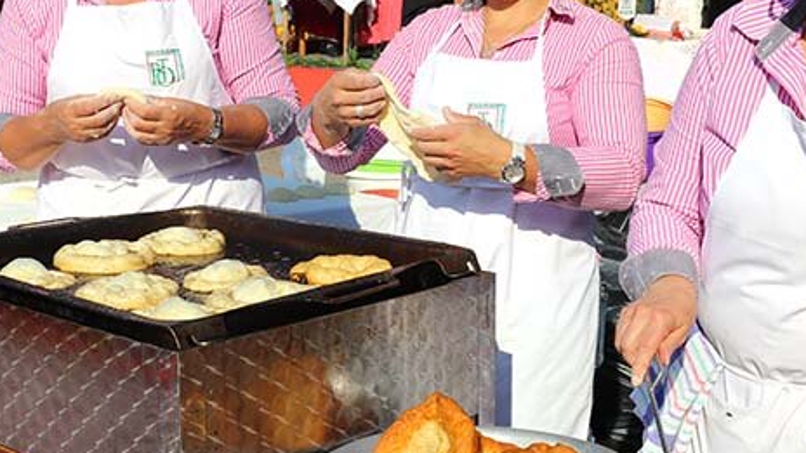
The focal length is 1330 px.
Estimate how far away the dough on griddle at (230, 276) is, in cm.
244.1
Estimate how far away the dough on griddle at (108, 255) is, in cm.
251.8
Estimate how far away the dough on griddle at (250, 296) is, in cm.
227.0
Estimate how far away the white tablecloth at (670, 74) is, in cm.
573.8
